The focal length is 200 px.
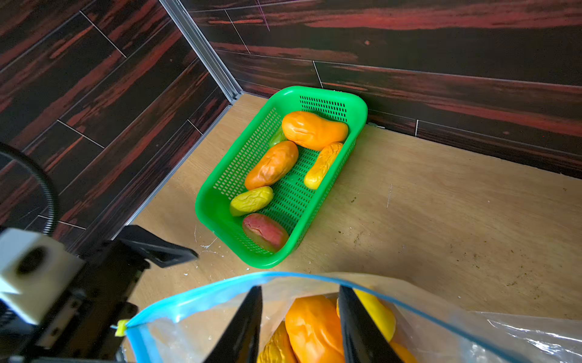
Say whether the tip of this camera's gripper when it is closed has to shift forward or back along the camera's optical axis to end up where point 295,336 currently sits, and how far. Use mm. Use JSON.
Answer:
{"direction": "forward", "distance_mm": 138}

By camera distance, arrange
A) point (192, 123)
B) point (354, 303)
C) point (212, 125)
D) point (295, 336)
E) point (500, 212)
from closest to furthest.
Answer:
point (354, 303) → point (295, 336) → point (500, 212) → point (192, 123) → point (212, 125)

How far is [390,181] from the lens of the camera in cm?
41.2

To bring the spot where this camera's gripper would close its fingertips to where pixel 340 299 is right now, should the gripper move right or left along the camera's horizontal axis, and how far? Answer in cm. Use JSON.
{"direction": "right", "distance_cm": 2.0}

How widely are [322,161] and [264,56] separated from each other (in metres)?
0.33

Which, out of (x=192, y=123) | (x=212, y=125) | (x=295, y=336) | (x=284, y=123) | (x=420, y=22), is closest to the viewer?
(x=295, y=336)

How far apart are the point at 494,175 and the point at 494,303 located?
19.6 cm

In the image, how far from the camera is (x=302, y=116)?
46.0 centimetres

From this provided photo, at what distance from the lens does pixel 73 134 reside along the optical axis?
556mm

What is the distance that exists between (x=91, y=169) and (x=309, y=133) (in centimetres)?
66.5

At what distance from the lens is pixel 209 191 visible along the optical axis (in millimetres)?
460

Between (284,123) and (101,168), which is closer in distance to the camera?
(284,123)

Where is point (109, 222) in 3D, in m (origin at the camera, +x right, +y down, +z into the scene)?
(-0.629, 0.136, 0.691)

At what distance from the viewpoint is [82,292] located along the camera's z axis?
0.577ft

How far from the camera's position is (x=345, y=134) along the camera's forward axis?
0.46 m

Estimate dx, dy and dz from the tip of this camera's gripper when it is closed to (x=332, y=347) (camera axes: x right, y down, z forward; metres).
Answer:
(0.039, 0.113, 0.117)

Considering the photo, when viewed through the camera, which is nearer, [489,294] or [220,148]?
[489,294]

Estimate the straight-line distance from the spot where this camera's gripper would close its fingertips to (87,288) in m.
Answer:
0.21

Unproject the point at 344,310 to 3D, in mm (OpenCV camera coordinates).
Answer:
(20, 49, 82)

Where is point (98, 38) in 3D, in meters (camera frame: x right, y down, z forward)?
(-0.509, -0.343, 0.528)

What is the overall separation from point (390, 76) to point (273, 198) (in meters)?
0.33

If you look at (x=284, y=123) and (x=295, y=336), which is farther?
(x=284, y=123)

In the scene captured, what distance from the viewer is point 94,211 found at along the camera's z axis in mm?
648

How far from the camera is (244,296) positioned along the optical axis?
0.852 feet

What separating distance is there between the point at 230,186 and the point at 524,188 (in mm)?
554

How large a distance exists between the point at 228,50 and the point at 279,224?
546 millimetres

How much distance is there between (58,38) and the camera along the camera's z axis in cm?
48.1
